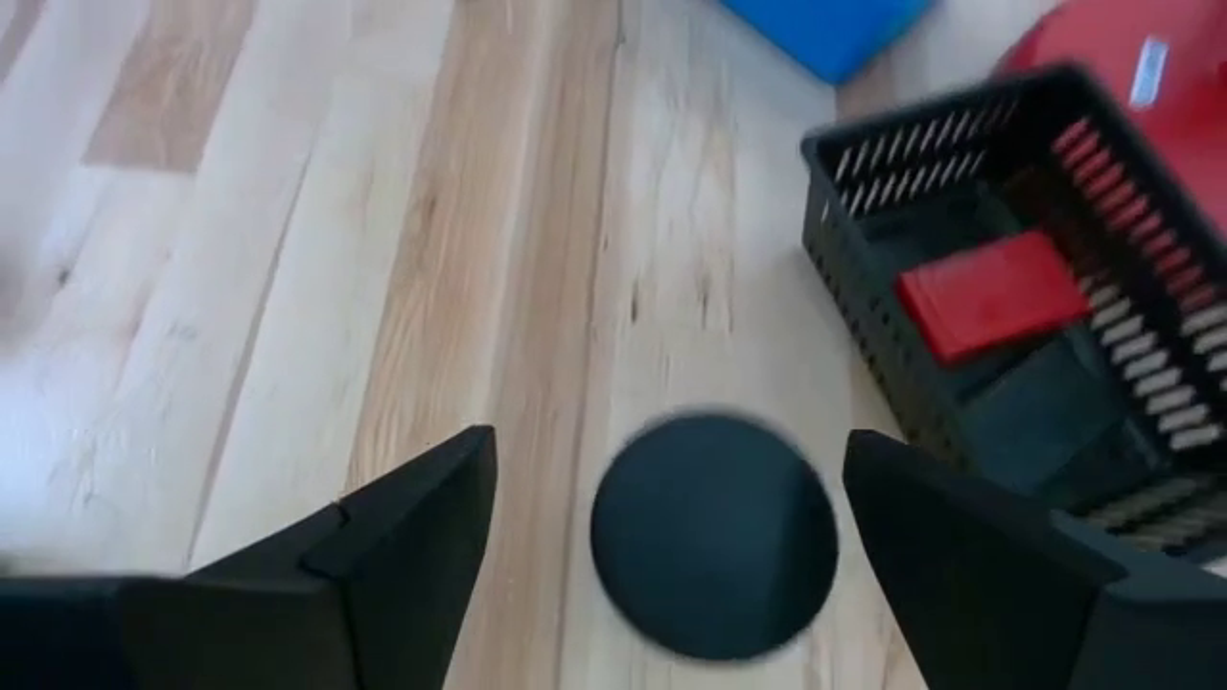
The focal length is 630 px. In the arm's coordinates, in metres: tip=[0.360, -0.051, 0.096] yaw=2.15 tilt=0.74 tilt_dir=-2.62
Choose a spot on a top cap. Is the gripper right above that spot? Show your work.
Top cap: pixel (714, 533)
Where the gripper would land: (669, 462)
Gap right in the image ≈ 0.008 m
Gap up in the image ≈ -0.012 m
Image right, in the arm's axes = (cos(yaw), sin(yaw)) = (cos(2.15), sin(2.15)) = (-0.547, 0.837)
Image up, in the arm's axes = (-sin(yaw), cos(yaw)) = (-0.837, -0.547)
Move = gap right * image right + gap up * image up = 0.008 * (-0.547, 0.837) + (-0.012) * (-0.837, -0.547) = (0.006, 0.013) m
Goal = tip + move = (0.360, -0.051) + (0.006, 0.013) = (0.366, -0.038) m
Distance to move = sqrt(0.006^2 + 0.013^2) = 0.014 m
Lined up (within 0.02 m)? 0.014 < 0.02, so yes
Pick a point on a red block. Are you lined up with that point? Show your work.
Red block: pixel (997, 288)
Where the gripper would land: (669, 462)
Gap right in the image ≈ 0.133 m
Gap up in the image ≈ 0.080 m
Image right, in the arm's axes = (cos(yaw), sin(yaw)) = (cos(2.15), sin(2.15)) = (-0.547, 0.837)
Image up, in the arm's axes = (-sin(yaw), cos(yaw)) = (-0.837, -0.547)
Move = gap right * image right + gap up * image up = 0.133 * (-0.547, 0.837) + 0.080 * (-0.837, -0.547) = (-0.140, 0.068) m
Goal = tip + move = (0.360, -0.051) + (-0.140, 0.068) = (0.220, 0.017) m
Distance to move = sqrt((-0.140)^2 + 0.068^2) = 0.156 m
Lined up (within 0.02 m)? 0.156 >= 0.02, so no
